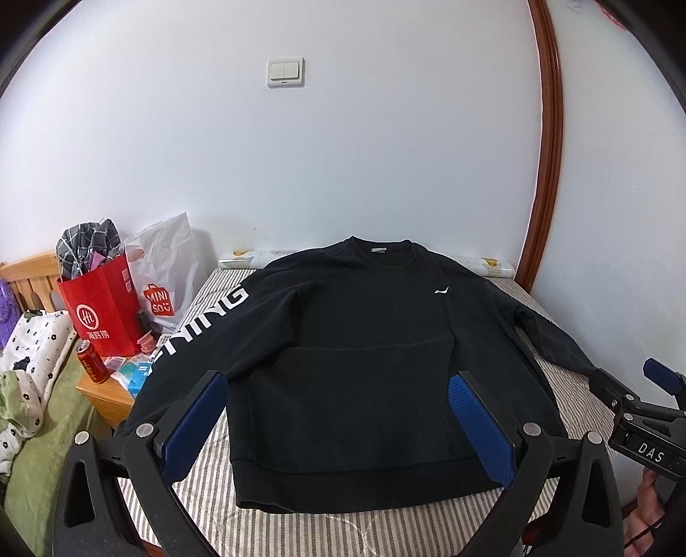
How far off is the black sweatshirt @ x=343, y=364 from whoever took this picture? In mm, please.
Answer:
399 mm.
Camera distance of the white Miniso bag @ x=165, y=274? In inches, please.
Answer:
22 in.
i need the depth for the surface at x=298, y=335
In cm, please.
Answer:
45 cm.
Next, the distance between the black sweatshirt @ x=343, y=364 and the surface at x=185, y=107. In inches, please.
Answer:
28 in.
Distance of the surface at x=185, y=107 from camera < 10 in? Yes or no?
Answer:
No.
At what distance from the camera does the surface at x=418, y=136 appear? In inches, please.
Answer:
22 in.
